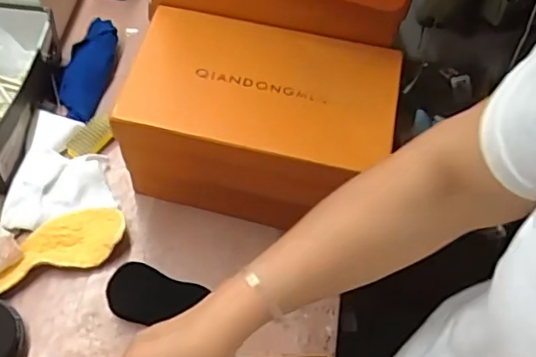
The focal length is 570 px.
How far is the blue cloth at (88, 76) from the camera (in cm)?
83.8
